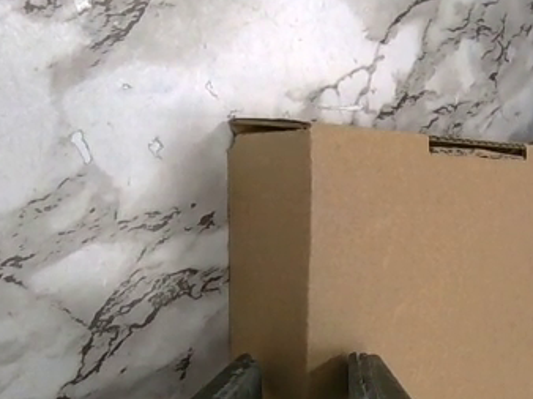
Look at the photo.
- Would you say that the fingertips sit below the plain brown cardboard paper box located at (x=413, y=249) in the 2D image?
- Yes.
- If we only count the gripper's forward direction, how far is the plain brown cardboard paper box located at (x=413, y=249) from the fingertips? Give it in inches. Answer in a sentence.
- Depth-wise, along the approach, the plain brown cardboard paper box located at (x=413, y=249) lies in front of the fingers by 1.1 in.
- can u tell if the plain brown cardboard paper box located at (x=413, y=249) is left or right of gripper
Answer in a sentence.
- To grasp the plain brown cardboard paper box located at (x=413, y=249), the jaws have to slide right.
